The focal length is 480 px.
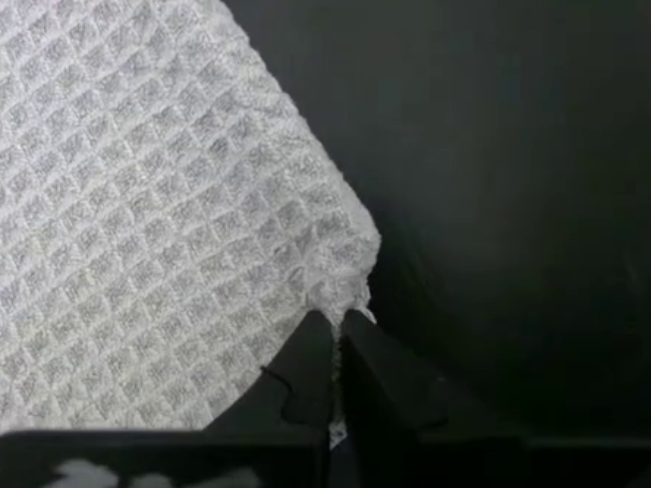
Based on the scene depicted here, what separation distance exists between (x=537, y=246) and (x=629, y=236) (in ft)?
0.07

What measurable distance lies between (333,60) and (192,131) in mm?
38

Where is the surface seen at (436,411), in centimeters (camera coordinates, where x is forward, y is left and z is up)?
(6.3, -1.4, -2.2)

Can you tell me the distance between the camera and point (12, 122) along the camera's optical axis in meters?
0.11

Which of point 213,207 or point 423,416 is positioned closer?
point 423,416

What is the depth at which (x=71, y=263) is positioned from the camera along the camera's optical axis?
0.376 feet

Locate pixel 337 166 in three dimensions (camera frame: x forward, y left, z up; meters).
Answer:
(0.115, -0.003, 0.019)

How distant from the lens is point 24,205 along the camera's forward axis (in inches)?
4.50

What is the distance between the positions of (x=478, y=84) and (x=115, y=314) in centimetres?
10.4

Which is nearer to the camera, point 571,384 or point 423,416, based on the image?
point 423,416

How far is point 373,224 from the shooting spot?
11.2cm

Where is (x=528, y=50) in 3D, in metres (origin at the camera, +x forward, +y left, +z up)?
(0.116, -0.047, 0.045)

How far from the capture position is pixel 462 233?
117mm

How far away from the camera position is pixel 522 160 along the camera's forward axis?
11.6 centimetres

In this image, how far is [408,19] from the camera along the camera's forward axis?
114 mm

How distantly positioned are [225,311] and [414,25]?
3.23 inches

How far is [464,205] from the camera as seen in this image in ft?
0.38

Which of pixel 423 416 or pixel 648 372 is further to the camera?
pixel 648 372

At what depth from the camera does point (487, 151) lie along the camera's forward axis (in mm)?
116

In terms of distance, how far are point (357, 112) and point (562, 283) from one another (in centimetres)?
6.4

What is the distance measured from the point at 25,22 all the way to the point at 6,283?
65 millimetres
